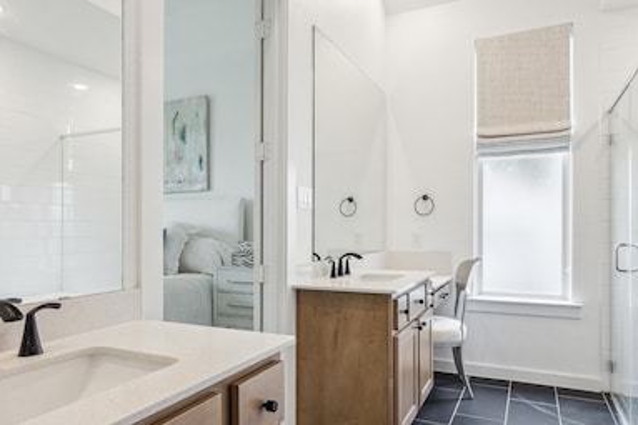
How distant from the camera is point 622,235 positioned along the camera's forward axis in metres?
2.80

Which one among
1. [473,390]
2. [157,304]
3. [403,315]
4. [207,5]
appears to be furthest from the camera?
[207,5]

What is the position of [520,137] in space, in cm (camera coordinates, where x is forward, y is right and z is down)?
(333, 149, -55)

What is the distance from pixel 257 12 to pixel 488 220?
2303 mm

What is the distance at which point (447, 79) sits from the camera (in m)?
3.59

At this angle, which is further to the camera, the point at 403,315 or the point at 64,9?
the point at 403,315

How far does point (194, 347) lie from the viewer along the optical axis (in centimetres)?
106

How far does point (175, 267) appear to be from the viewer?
3860mm

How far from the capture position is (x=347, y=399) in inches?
84.5

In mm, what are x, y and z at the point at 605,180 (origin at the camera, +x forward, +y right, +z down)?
(3113, 1985, -215)

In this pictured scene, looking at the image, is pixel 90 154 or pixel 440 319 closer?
pixel 90 154

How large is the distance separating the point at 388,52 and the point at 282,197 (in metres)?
2.19

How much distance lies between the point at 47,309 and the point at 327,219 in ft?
5.74

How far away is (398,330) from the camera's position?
216 cm

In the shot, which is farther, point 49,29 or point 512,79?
point 512,79

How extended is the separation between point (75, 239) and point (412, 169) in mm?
2858

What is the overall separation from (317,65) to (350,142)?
2.12 ft

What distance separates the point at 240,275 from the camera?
11.7 ft

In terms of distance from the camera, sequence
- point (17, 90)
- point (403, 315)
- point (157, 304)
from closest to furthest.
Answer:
point (17, 90), point (157, 304), point (403, 315)

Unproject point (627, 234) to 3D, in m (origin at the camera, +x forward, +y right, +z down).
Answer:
(2.70, 1.86, 0.13)

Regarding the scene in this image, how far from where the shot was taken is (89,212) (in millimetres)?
1271

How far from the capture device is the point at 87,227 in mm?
1265

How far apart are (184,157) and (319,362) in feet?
9.16
